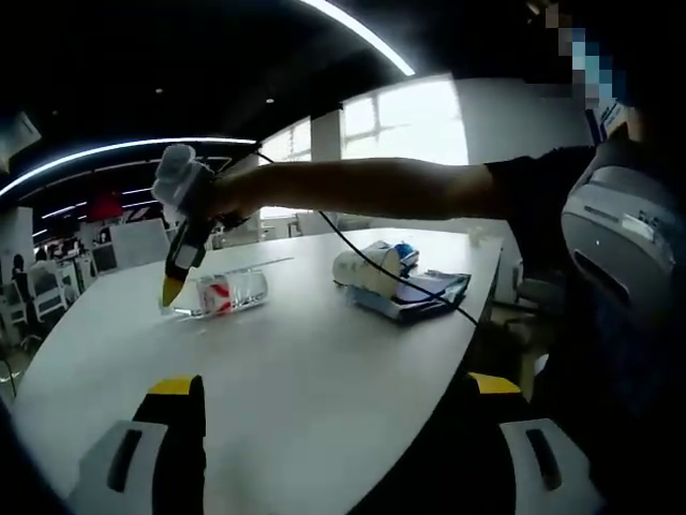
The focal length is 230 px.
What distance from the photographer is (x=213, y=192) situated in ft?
0.764

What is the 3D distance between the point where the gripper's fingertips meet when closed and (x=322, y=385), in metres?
0.066

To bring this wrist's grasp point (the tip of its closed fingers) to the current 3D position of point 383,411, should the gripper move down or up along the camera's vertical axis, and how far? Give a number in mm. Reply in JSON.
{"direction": "down", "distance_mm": 50}

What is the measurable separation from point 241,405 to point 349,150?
3425mm

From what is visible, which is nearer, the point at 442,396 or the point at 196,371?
the point at 442,396

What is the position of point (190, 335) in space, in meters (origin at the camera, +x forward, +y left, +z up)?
(0.243, 0.197, -0.083)

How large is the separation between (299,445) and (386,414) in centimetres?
6.4

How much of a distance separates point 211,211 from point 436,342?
0.301 m

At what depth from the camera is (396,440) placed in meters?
0.113

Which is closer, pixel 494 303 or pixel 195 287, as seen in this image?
pixel 195 287

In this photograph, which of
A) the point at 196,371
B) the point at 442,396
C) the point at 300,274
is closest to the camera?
the point at 442,396

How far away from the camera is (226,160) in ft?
15.897

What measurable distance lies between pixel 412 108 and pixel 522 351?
2.843 meters

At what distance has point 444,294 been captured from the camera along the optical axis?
0.342 m

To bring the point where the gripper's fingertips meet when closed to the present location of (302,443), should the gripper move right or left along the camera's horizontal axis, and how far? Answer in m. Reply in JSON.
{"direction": "left", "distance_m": 0.021}

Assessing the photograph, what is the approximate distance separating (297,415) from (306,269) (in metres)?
0.452

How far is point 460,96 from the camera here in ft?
5.702

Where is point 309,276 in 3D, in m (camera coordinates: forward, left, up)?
(0.510, 0.070, -0.010)

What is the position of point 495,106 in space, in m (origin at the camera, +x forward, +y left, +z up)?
(1.512, -1.672, 1.779)

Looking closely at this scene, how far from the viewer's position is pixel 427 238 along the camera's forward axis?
1187 millimetres

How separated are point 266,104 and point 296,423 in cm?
437.1

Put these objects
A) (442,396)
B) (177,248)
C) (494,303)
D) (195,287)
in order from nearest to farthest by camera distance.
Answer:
(442,396)
(177,248)
(195,287)
(494,303)

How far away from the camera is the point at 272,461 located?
3.81 inches

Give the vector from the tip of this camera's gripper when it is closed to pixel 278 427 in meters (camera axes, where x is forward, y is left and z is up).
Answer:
(0.001, 0.040, -0.056)

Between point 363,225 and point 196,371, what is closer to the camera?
point 196,371

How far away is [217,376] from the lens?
0.572 feet

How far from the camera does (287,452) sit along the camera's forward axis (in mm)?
106
